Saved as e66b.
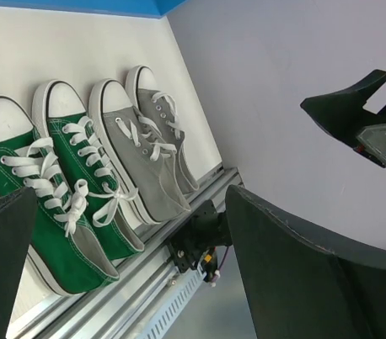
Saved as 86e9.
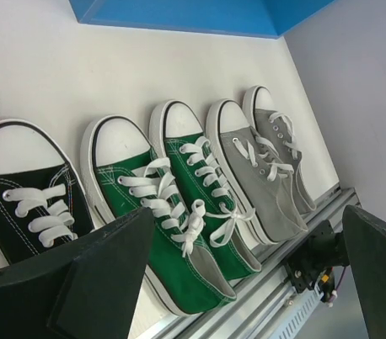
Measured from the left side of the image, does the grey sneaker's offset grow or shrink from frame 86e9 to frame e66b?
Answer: shrink
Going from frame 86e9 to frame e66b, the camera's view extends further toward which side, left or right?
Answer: right
